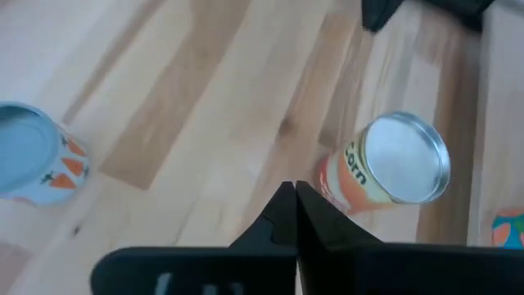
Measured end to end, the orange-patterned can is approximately 111 millimetres.
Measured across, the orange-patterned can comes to 64 millimetres.
